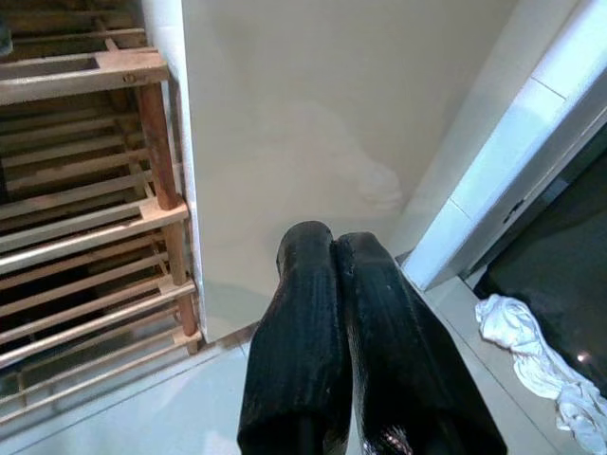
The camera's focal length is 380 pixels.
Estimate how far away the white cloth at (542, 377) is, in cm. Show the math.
Physical span: about 11.9 cm
Edge pixels: (528, 390), (564, 360)
Apparent span = sqrt((564 - 528)^2 + (390 - 360)^2) = 47 px
Depth = focal length * physical span / apparent span = 380 * 11.9 / 47 = 96.2 cm
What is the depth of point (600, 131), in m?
0.723
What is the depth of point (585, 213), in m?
0.816
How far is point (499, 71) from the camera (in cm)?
57.7
